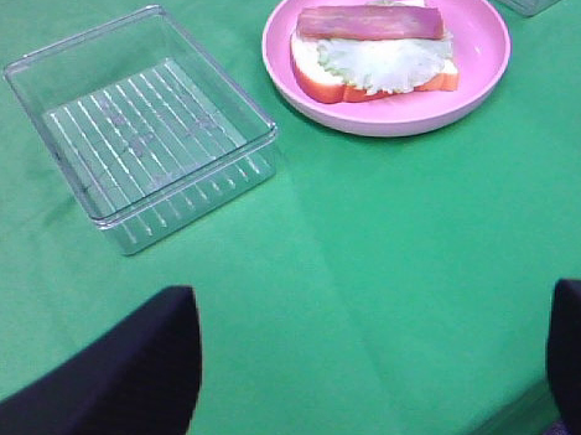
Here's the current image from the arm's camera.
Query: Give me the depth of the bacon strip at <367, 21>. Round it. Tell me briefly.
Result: 0.53 meters.
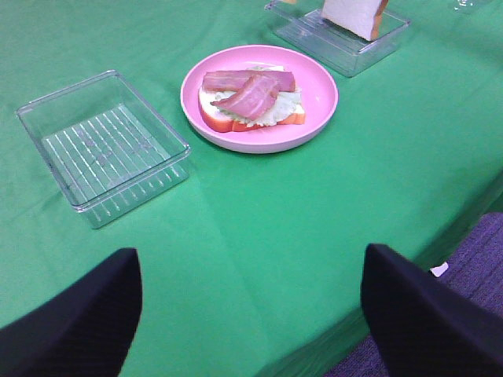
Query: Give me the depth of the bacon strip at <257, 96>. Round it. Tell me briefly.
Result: 0.50 meters.
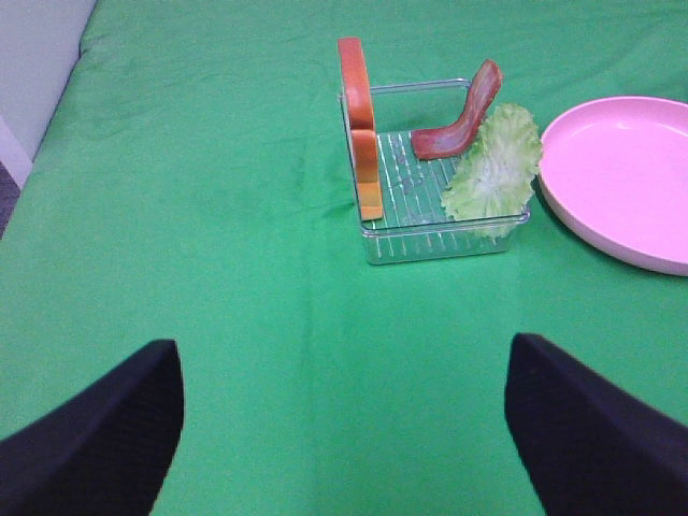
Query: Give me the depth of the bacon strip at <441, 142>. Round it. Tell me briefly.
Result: 0.54 meters.
